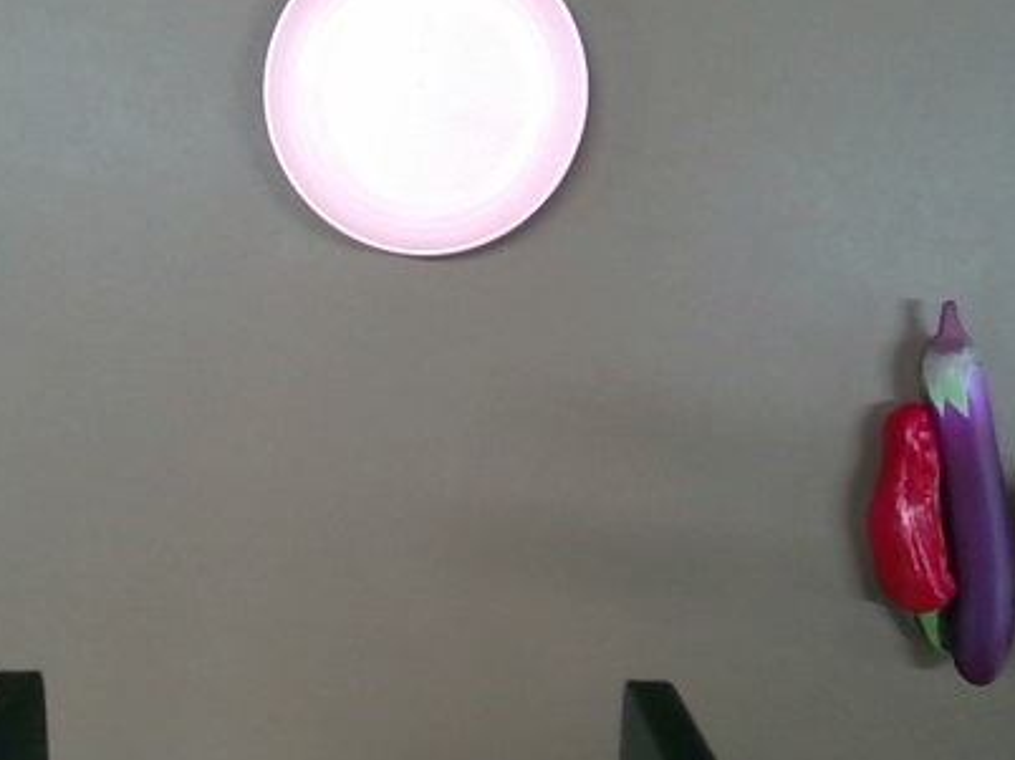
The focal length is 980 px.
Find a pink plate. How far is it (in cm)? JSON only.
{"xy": [427, 89], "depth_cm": 61.7}
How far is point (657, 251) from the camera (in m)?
0.634
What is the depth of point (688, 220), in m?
0.632
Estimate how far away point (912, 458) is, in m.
0.623
